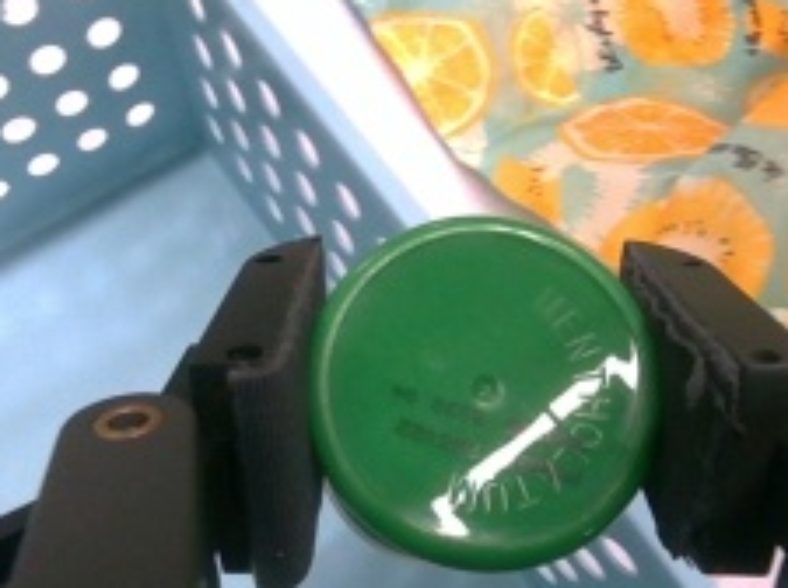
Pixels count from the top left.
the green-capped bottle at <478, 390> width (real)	3.6cm
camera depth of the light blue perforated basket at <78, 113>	19.9cm
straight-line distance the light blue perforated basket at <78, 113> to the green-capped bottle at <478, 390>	16.9cm
